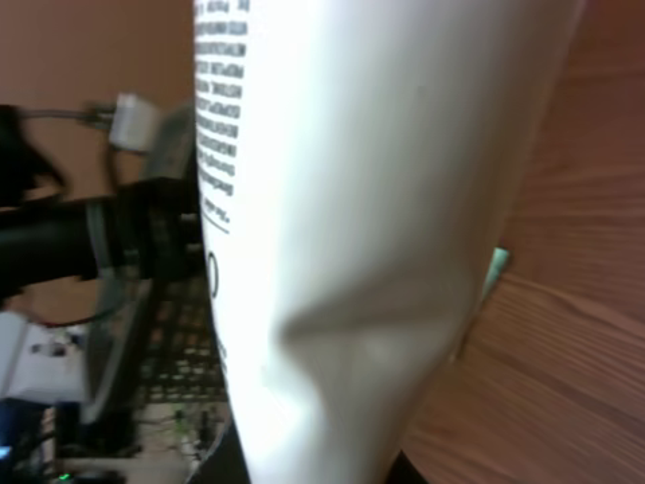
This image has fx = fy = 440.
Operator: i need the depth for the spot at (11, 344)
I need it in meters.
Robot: 2.465 m
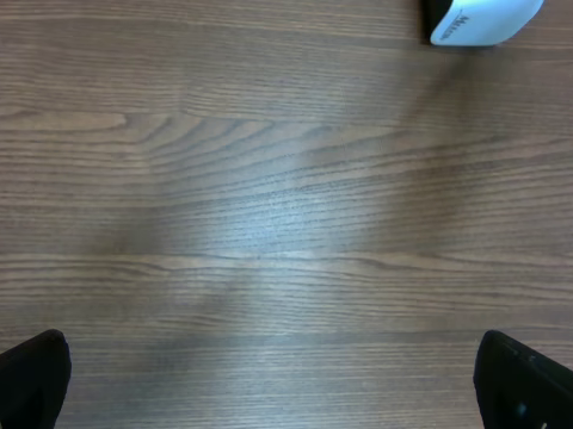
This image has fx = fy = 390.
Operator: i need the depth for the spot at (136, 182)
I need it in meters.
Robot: 0.327 m
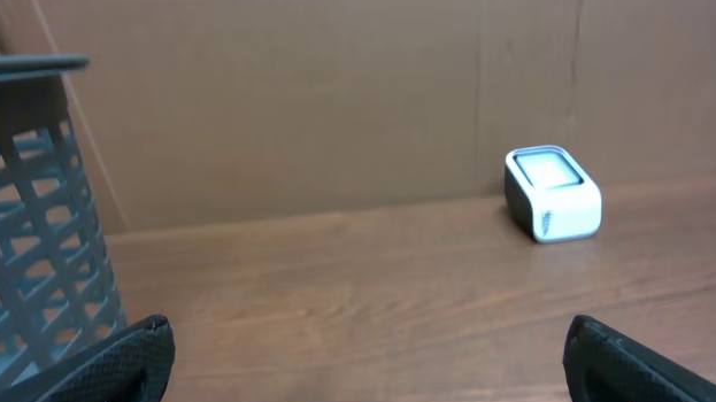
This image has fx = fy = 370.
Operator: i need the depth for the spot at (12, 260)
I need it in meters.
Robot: 0.192 m
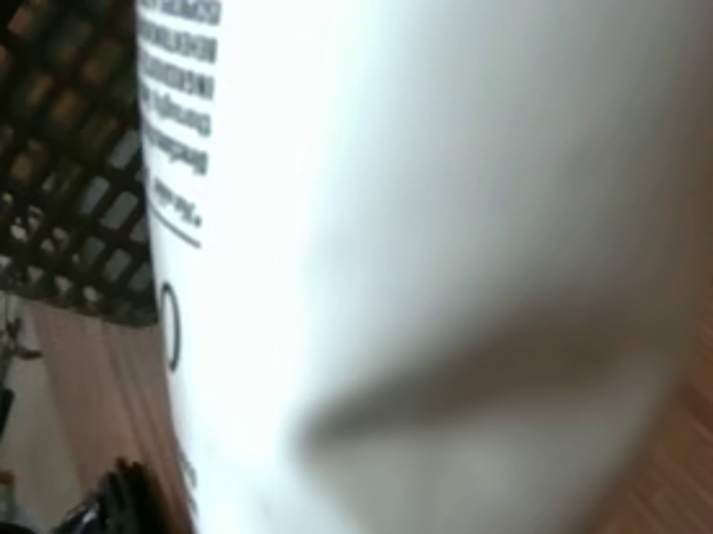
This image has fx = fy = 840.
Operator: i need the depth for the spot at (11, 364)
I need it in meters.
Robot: 2.220 m
